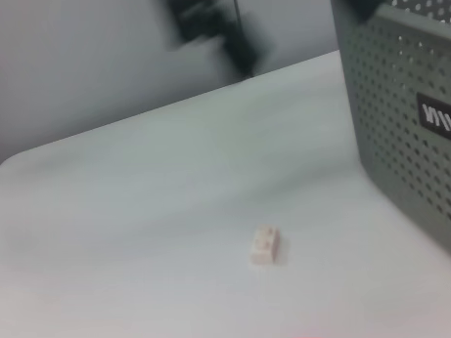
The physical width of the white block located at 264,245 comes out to 0.019 m.
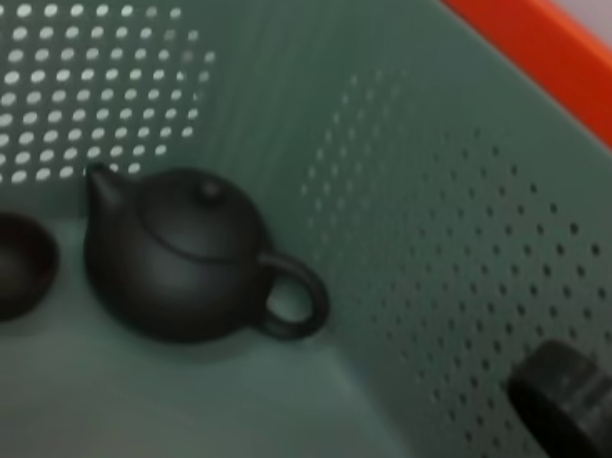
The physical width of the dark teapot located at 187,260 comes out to 0.080 m.
